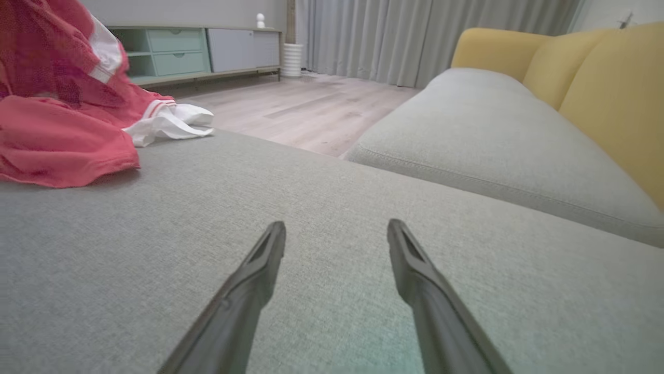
| distance from the garment near 63,135 to point 193,190 | 14.6 centimeters |
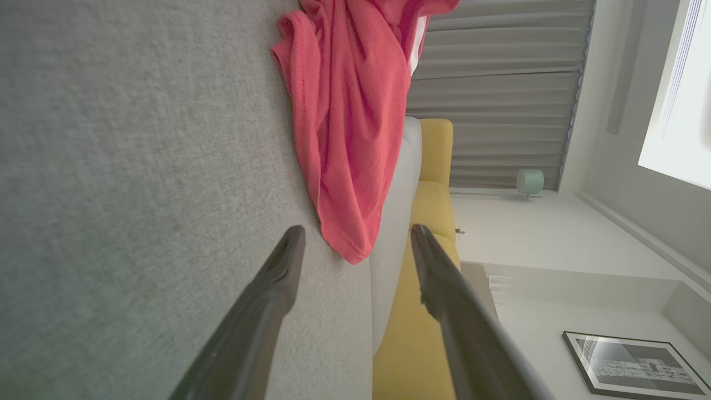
| distance from point 182,278 to point 113,106 | 6.4 centimeters |
